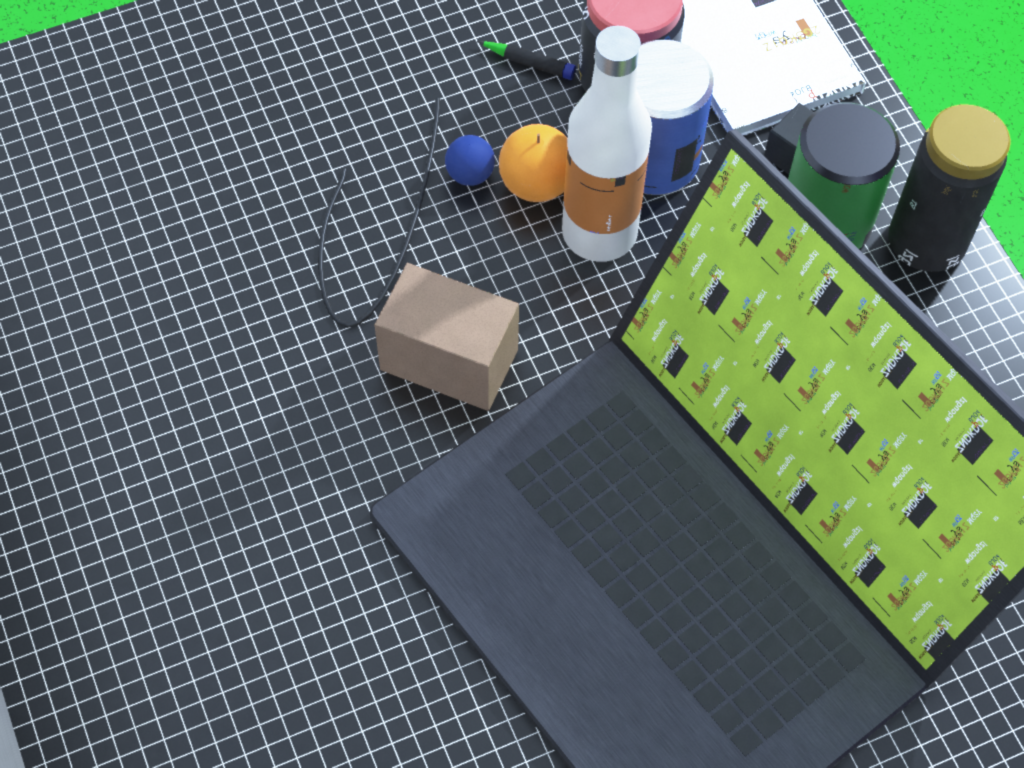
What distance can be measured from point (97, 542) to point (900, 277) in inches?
25.27

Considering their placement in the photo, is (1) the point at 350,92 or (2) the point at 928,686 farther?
(1) the point at 350,92

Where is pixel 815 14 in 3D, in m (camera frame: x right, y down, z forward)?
(0.255, -0.310, 1.448)

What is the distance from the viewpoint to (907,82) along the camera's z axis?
89.95 inches

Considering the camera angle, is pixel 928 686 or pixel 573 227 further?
pixel 573 227

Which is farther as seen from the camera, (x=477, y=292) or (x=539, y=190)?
(x=539, y=190)

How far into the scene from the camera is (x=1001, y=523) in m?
1.10

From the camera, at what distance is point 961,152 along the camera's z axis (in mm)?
1229

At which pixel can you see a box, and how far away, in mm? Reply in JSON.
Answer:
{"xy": [447, 336], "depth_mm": 1237}

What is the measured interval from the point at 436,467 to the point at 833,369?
296 mm

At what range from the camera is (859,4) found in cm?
234.5

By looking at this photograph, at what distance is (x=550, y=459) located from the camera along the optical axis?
49.50 inches

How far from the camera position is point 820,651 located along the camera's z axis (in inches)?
46.91

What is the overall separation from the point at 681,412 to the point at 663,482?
0.06 meters

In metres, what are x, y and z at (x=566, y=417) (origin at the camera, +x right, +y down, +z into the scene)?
(0.040, 0.025, 1.274)

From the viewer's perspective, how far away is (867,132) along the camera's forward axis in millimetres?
1276

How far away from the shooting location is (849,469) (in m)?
1.17

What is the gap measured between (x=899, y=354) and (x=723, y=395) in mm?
160
